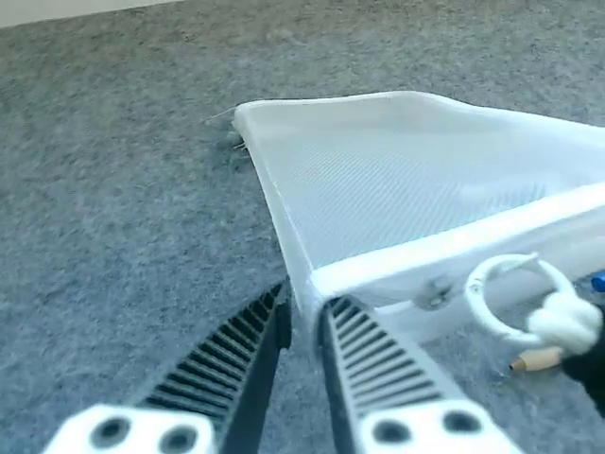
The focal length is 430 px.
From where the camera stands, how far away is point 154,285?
0.233m

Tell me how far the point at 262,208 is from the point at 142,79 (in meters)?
0.165

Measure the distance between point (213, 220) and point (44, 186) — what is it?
11.6 centimetres

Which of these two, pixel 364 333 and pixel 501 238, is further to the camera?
pixel 501 238

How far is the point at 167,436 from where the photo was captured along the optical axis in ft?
0.240

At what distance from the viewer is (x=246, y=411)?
0.091 meters

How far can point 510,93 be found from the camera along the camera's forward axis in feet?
1.044

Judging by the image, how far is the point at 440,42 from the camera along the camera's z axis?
358 mm

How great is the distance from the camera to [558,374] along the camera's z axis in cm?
20.1

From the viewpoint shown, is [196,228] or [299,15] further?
[299,15]

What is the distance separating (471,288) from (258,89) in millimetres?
251

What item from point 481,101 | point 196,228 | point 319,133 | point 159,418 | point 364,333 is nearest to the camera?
point 159,418

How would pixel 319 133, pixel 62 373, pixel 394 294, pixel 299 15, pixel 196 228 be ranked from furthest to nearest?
pixel 299 15 > pixel 319 133 > pixel 196 228 > pixel 62 373 > pixel 394 294

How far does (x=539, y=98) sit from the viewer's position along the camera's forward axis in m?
0.314

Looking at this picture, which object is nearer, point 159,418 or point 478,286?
point 159,418

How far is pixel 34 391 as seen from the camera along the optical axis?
0.203 meters

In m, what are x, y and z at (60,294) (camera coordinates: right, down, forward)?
(-0.130, 0.036, 0.232)

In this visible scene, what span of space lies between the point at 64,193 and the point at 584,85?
37.6 centimetres

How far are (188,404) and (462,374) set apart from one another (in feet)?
0.515

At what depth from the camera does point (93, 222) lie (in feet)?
0.848

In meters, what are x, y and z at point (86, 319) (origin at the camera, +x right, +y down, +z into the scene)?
(-0.112, 0.048, 0.223)

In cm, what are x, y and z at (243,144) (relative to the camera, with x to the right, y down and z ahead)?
(-4.0, -5.8, 29.4)
